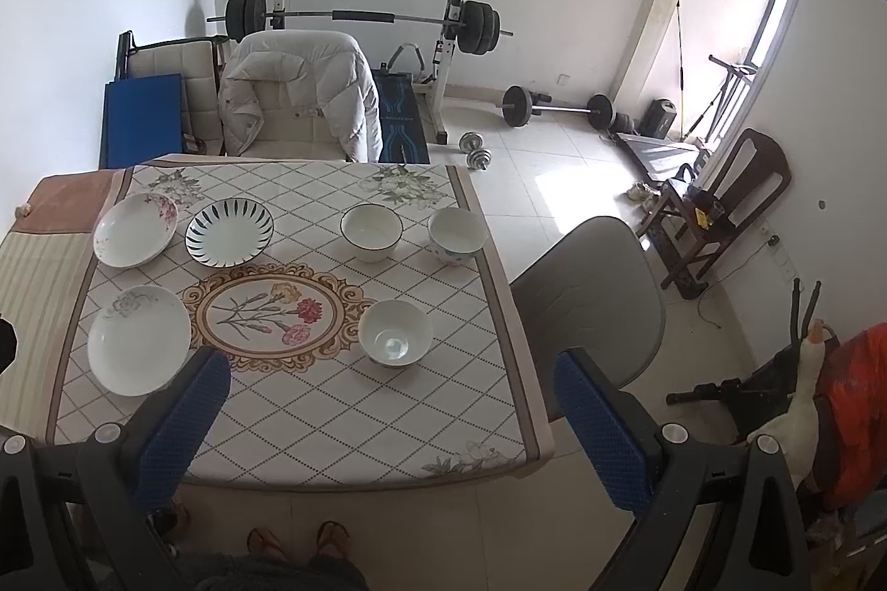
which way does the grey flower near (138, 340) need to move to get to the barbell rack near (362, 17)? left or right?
right

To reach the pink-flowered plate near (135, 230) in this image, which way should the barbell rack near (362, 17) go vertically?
down

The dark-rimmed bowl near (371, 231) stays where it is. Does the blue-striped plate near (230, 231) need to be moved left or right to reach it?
right

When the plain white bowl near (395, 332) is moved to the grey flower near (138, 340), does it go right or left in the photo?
left

